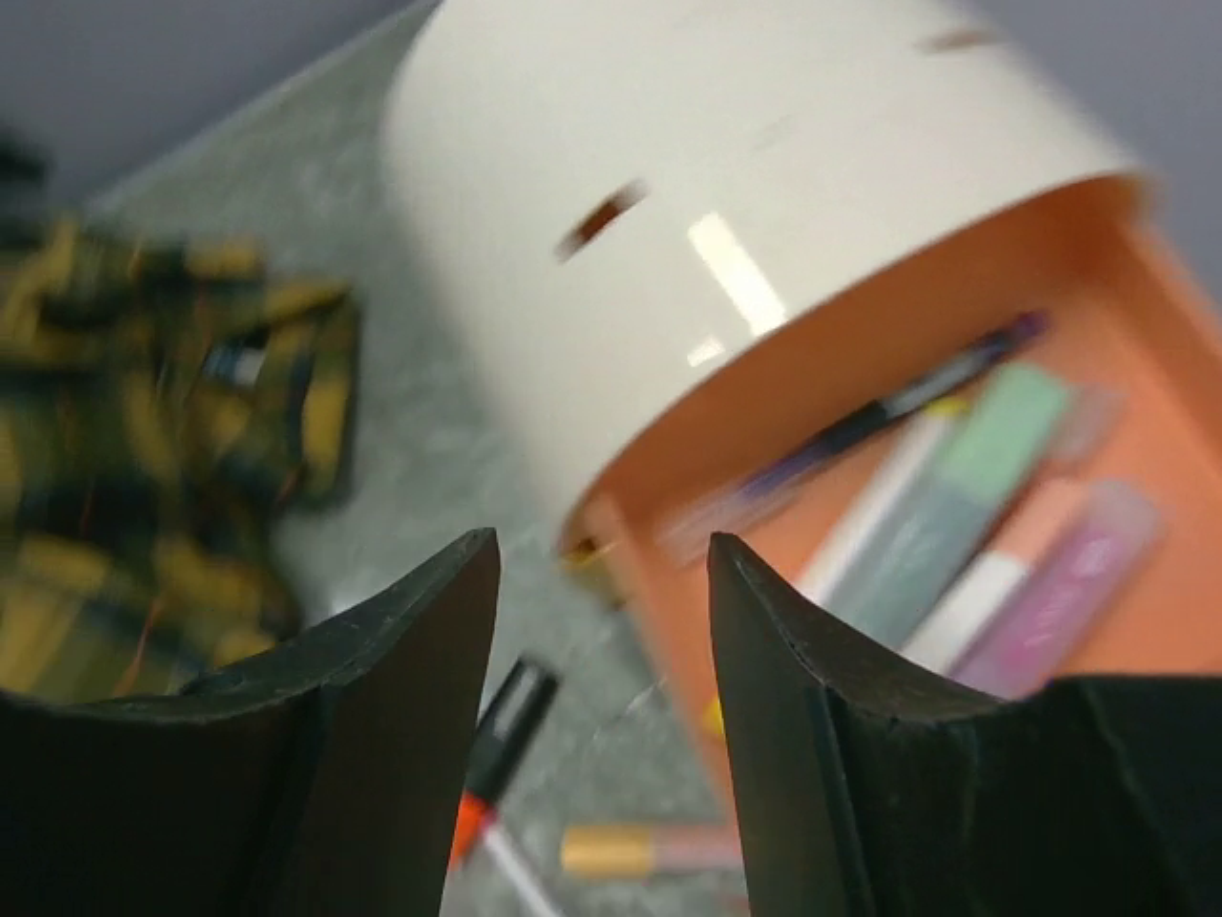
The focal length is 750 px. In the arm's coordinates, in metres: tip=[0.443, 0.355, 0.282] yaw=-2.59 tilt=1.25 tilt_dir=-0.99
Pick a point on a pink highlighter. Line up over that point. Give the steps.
Pink highlighter: pixel (1045, 619)
Where the gripper would land: (632, 608)
Error right in the image ≈ 0.116 m
Error up in the image ≈ -0.003 m
Image right, in the arm's axes = (cos(yaw), sin(yaw)) = (cos(-2.59), sin(-2.59)) = (-0.852, -0.524)
Image up, in the arm's axes = (-sin(yaw), cos(yaw)) = (0.524, -0.852)
Move = error right · image right + error up · image up = 0.116 · (-0.852, -0.524) + (-0.003) · (0.524, -0.852) = (-0.100, -0.058) m
Target = tip + move = (0.443, 0.355) + (-0.100, -0.058) = (0.343, 0.297) m
Distance to move = √((-0.100)² + (-0.058)²) = 0.116 m
Lined up before the move (within 0.02 m)? 0.116 ≥ 0.02, so no
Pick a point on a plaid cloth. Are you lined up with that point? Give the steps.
Plaid cloth: pixel (176, 383)
Where the gripper would land: (632, 608)
Error right in the image ≈ -0.257 m
Error up in the image ≈ 0.143 m
Image right, in the arm's axes = (cos(yaw), sin(yaw)) = (cos(-2.59), sin(-2.59)) = (-0.852, -0.524)
Image up, in the arm's axes = (-sin(yaw), cos(yaw)) = (0.524, -0.852)
Move = error right · image right + error up · image up = -0.257 · (-0.852, -0.524) + 0.143 · (0.524, -0.852) = (0.294, 0.013) m
Target = tip + move = (0.443, 0.355) + (0.294, 0.013) = (0.737, 0.368) m
Distance to move = √(0.294² + 0.013²) = 0.294 m
Lined up (within 0.02 m)? 0.294 ≥ 0.02, so no
